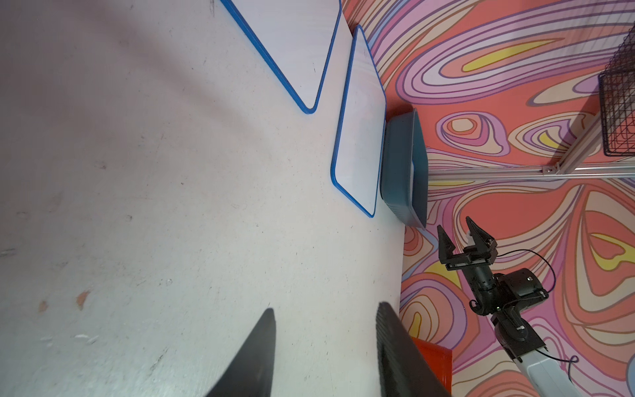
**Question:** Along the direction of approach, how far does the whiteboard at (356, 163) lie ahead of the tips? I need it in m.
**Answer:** The forward distance from the fingertips along the tool axis to the whiteboard at (356, 163) is 0.323 m.

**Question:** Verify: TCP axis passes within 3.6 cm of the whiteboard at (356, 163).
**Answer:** nope

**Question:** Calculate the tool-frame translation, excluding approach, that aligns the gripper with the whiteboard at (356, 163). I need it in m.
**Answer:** To line the gripper up with the whiteboard at (356, 163) in its own frame, it should move 0.068 m right and 0.046 m down.

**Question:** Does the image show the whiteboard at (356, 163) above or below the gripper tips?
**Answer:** The whiteboard at (356, 163) appears above the gripper tips in the image.

